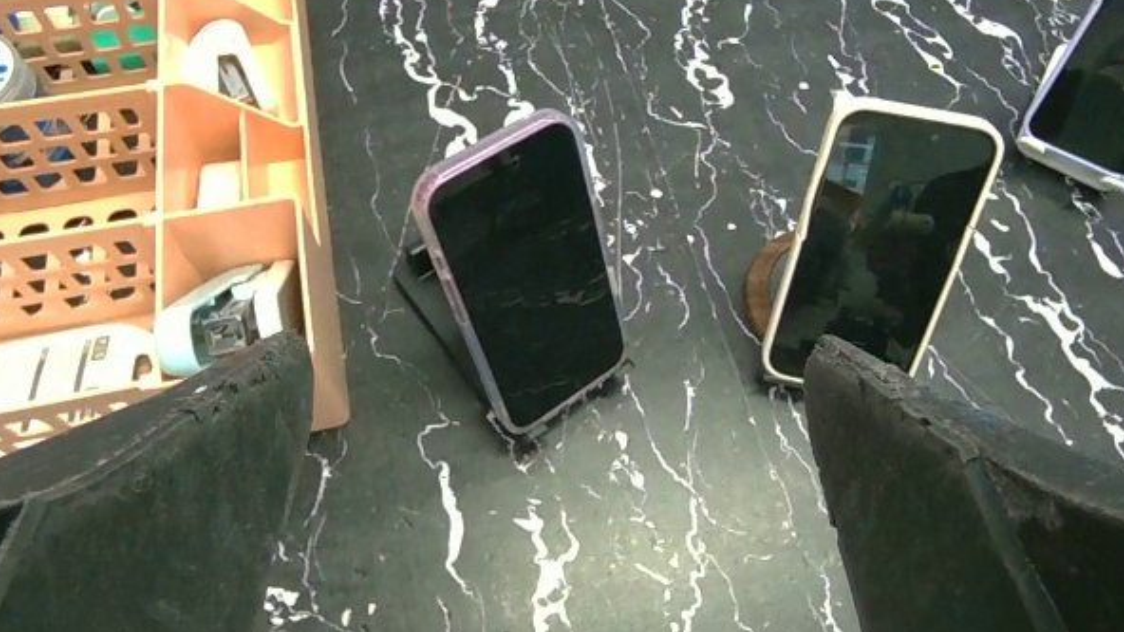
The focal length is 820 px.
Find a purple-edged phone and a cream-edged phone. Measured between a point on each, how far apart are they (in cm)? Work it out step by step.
Purple-edged phone: pixel (523, 270), depth ≈ 34.9 cm
Cream-edged phone: pixel (881, 240), depth ≈ 38.2 cm
Gap in the image plane ≈ 16.6 cm
Depth gap = 38.2 - 34.9 = 3.3 cm
Total distance = √(gap in the image plane² + depth gap²) = √(16.6² + 3.3²) = 16.9 cm
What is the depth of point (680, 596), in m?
0.39
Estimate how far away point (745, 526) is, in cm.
40.3
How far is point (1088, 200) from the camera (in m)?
0.51
